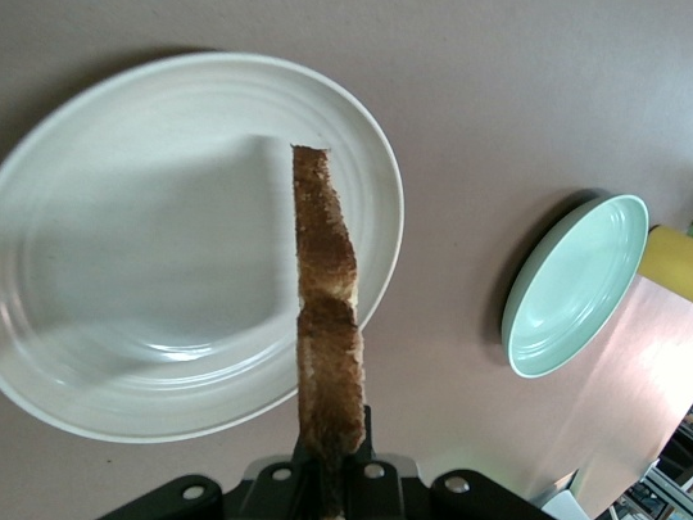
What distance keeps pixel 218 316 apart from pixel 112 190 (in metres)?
0.08

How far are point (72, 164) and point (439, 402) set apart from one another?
1.224 feet

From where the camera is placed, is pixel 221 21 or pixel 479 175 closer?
pixel 221 21

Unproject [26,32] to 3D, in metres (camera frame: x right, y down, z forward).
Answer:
(-0.110, -0.078, 0.174)

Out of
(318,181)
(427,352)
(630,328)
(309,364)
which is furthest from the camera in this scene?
(630,328)

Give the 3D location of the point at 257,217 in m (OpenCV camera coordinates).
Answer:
(-0.043, -0.020, 0.241)

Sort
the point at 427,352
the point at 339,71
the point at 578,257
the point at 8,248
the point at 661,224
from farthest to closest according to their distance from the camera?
the point at 661,224 → the point at 578,257 → the point at 427,352 → the point at 339,71 → the point at 8,248

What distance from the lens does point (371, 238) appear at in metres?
0.29

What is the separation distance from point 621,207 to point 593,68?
146 millimetres

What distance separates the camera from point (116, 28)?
187 mm

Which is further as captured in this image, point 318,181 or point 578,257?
point 578,257

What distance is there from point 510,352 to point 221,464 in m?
0.26

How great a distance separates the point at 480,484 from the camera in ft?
0.36

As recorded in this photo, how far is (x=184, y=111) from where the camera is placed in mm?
207

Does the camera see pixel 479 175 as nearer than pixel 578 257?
Yes

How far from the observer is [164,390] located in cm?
26.3

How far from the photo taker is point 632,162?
0.45 metres

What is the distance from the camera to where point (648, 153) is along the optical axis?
0.46 m

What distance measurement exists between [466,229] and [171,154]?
221mm

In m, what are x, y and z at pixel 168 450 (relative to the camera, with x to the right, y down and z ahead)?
(-0.106, 0.114, 0.304)

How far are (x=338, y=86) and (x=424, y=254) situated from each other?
0.510 ft

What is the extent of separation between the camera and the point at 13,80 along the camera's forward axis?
17.8 centimetres

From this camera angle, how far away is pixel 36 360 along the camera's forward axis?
215 millimetres
